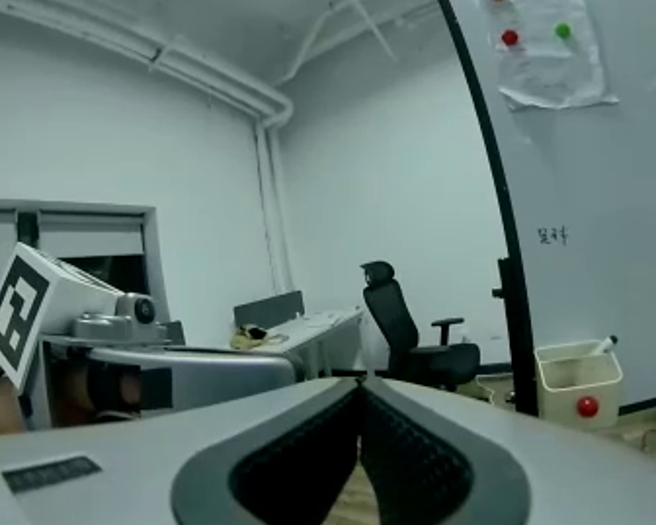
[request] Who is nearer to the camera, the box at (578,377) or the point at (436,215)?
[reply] The box at (578,377).
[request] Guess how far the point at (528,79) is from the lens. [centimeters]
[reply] 38.4 centimeters.
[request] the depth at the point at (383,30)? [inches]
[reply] 92.9 inches.
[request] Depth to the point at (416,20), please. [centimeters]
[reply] 219.0 centimeters.
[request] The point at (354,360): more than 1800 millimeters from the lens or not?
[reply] Yep.
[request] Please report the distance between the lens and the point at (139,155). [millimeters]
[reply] 1883 millimeters.
